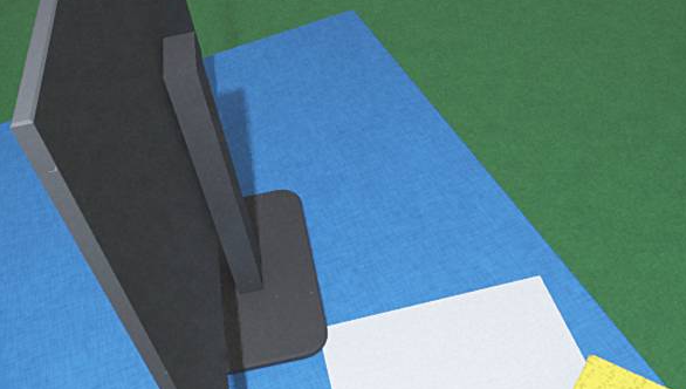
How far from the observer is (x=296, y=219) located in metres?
0.775

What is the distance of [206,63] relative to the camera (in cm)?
101.7

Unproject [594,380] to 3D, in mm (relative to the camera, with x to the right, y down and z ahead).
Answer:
(203, 150, 592)

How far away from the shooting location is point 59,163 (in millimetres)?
255

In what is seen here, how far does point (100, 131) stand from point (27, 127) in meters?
0.082

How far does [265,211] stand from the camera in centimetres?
78.8

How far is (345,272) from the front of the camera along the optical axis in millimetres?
731

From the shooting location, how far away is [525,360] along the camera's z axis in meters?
0.643

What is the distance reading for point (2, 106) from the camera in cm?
221.2

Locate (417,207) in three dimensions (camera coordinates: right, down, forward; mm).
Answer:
(80, 15, 782)

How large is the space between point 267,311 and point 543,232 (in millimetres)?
1078

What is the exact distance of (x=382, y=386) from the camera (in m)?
0.639

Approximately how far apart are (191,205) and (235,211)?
95 mm

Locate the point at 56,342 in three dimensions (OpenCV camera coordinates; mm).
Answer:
(-288, 149, 707)

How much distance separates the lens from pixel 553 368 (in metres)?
0.635
